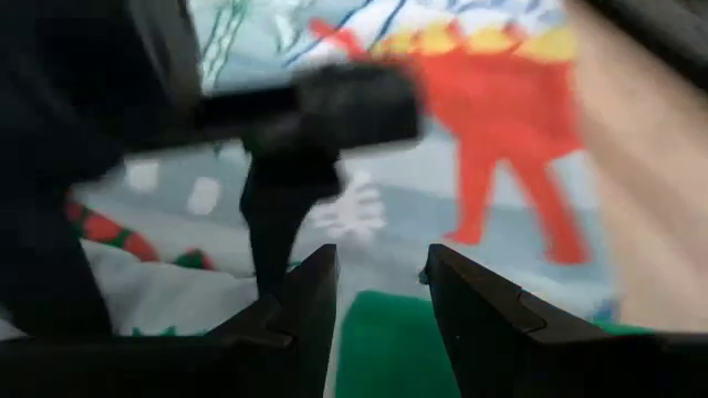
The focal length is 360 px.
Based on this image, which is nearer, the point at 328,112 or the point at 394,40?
the point at 328,112

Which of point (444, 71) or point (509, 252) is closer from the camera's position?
point (509, 252)

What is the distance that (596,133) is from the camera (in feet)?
0.816

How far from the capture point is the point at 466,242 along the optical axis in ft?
0.649

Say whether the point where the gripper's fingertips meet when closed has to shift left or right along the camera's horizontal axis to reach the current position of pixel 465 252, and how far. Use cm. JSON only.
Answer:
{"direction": "right", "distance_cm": 5.0}

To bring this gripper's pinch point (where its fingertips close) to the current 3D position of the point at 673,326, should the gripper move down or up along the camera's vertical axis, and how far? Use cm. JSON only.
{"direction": "down", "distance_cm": 4.5}

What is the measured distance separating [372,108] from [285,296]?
6.0 cm

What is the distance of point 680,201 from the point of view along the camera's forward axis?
22.1 centimetres

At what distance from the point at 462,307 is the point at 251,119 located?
3.00 inches

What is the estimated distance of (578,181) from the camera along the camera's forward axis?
22.4 cm

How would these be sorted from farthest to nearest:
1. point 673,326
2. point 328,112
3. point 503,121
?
point 503,121
point 673,326
point 328,112

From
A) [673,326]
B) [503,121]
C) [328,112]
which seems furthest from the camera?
[503,121]

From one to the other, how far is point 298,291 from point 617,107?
0.297 meters

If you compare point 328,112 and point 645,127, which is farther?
point 645,127

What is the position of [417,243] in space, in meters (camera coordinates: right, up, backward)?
(0.035, -0.024, -0.197)

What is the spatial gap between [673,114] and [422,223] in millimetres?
222

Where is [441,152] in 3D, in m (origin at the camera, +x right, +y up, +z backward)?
(0.057, 0.031, -0.232)

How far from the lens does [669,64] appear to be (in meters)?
0.295

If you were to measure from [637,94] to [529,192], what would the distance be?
0.487 feet

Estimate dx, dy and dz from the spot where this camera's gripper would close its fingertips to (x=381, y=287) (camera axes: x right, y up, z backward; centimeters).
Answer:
(0.3, -2.6, -7.3)

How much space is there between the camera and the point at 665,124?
25.8 centimetres

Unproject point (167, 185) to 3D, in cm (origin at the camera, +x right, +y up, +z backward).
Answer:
(-10.8, 0.9, -20.6)

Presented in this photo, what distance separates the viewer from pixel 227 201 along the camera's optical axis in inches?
7.96

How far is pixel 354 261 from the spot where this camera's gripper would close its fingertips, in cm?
8.2

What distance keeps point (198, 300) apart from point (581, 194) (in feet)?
0.742

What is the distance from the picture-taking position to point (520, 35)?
0.304m

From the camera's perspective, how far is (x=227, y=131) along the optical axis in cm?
10.5
